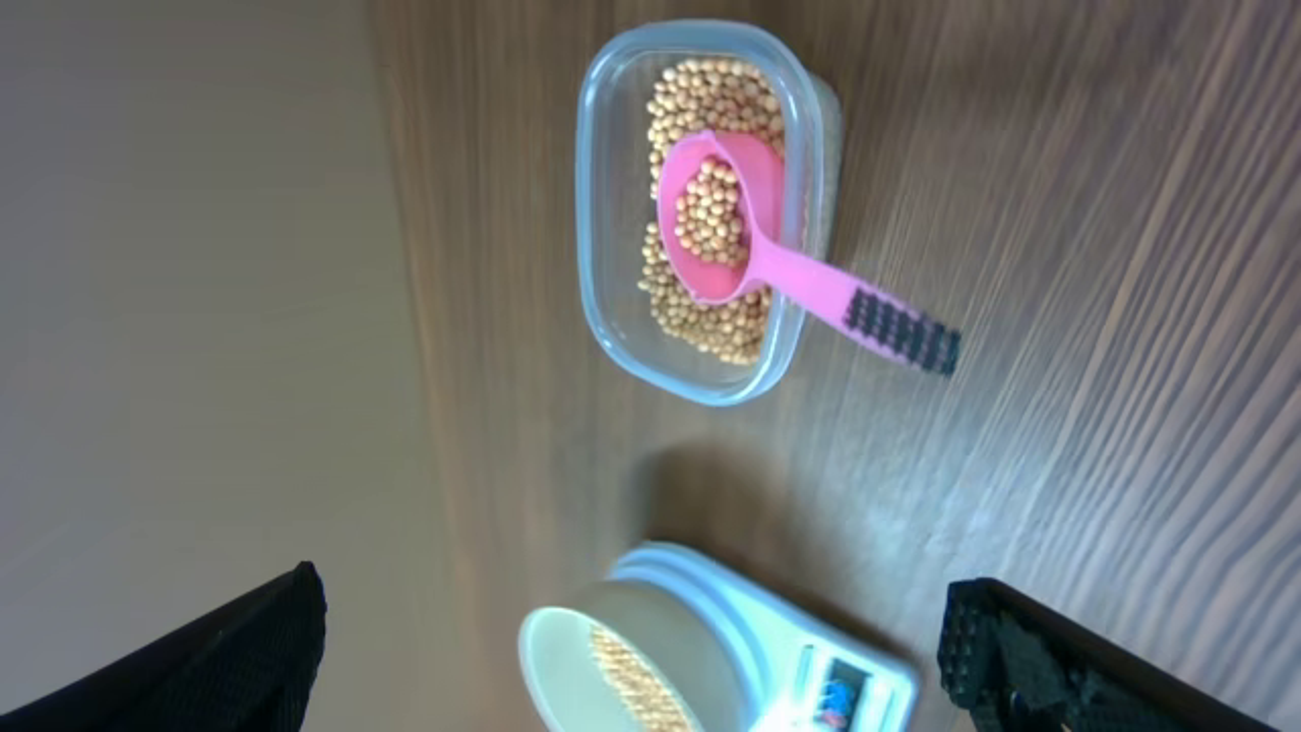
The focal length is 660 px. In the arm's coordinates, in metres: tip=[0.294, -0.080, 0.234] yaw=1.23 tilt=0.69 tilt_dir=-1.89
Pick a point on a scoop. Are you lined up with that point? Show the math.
Scoop: pixel (891, 328)
Going straight down, the gripper lands at: (1031, 253)
Gap right in the picture ≈ -0.021 m
Gap up in the picture ≈ -0.009 m
Picture right, in the arm's axes = (cos(yaw), sin(yaw)) = (cos(1.23), sin(1.23)) = (0.334, 0.942)
Picture up, in the arm's axes = (-sin(yaw), cos(yaw)) = (-0.942, 0.334)
Move = gap right × picture right + gap up × picture up = -0.021 × (0.334, 0.942) + (-0.009) × (-0.942, 0.334) = (0.001, -0.023) m
Goal = tip + move = (0.294, -0.080) + (0.001, -0.023) = (0.295, -0.103) m
Distance to move = √(0.001² + (-0.023)²) = 0.023 m
Lined up (within 0.02 m)? 0.023 ≥ 0.02, so no
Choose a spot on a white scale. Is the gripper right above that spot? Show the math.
White scale: pixel (824, 682)
Going straight down, the gripper lands at: (1031, 253)
Gap right in the picture ≈ -0.048 m
Gap up in the picture ≈ -0.274 m
Picture right, in the arm's axes = (cos(yaw), sin(yaw)) = (cos(1.23), sin(1.23)) = (0.334, 0.942)
Picture up, in the arm's axes = (-sin(yaw), cos(yaw)) = (-0.942, 0.334)
Move = gap right × picture right + gap up × picture up = -0.048 × (0.334, 0.942) + (-0.274) × (-0.942, 0.334) = (0.242, -0.137) m
Goal = tip + move = (0.294, -0.080) + (0.242, -0.137) = (0.536, -0.217) m
Distance to move = √(0.242² + (-0.137)²) = 0.278 m
Lined up (within 0.02 m)? 0.278 ≥ 0.02, so no
